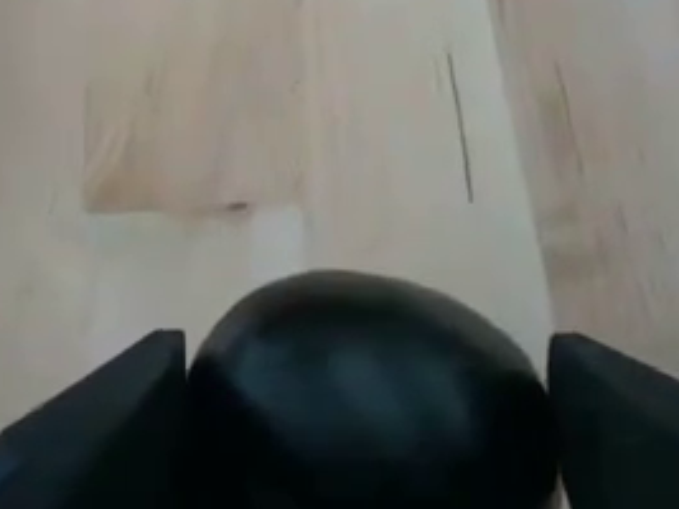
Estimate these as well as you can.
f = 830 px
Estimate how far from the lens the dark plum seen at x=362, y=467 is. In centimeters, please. 9.2 cm.
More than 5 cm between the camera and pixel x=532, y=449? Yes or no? Yes.
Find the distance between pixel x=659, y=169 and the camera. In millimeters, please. 170 mm.
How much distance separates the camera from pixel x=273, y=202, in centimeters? 16.2 cm.
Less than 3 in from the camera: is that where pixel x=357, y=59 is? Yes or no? No.
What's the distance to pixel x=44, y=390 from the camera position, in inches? 5.7 in.
